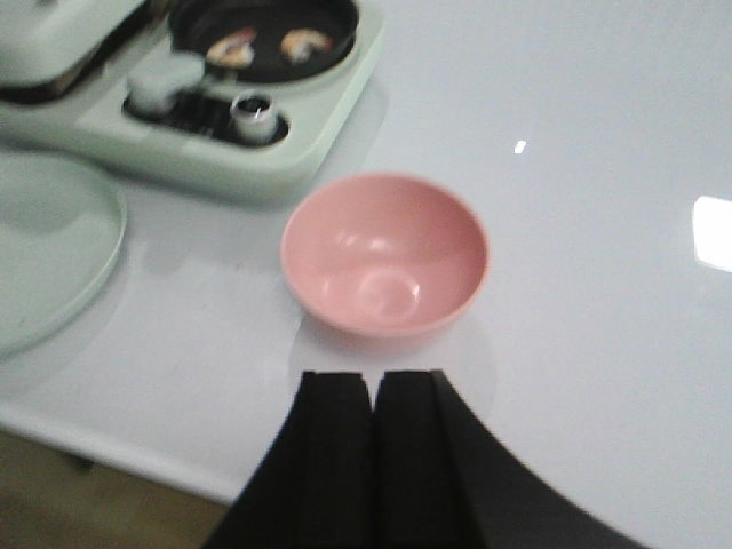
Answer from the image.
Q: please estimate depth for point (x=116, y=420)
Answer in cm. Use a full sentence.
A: Point (x=116, y=420) appears at a camera distance of 34.4 centimetres.
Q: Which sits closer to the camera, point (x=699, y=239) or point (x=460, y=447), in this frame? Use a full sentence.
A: Comparing point (x=699, y=239) and point (x=460, y=447), the smaller distance from the camera belongs to point (x=460, y=447).
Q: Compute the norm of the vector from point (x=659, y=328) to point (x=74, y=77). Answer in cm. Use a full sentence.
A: The straight-line distance between point (x=659, y=328) and point (x=74, y=77) is 47.2 centimetres.
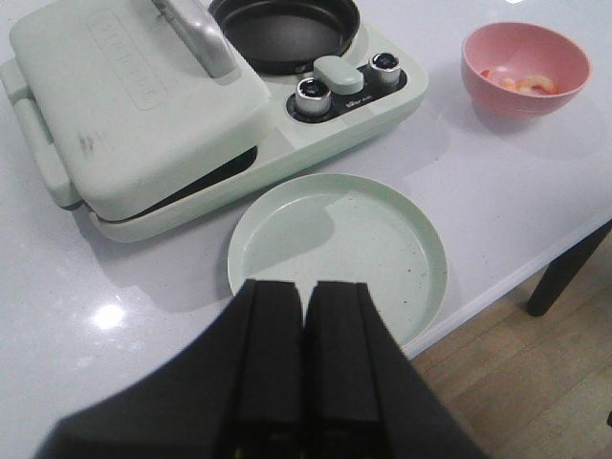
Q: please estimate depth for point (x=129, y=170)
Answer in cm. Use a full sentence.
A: Point (x=129, y=170) appears at a camera distance of 34.7 centimetres.
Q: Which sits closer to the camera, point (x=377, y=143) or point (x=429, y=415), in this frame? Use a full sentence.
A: Comparing point (x=377, y=143) and point (x=429, y=415), the smaller distance from the camera belongs to point (x=429, y=415).
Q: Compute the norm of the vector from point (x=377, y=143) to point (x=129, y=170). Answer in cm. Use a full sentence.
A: The straight-line distance between point (x=377, y=143) and point (x=129, y=170) is 26.6 centimetres.
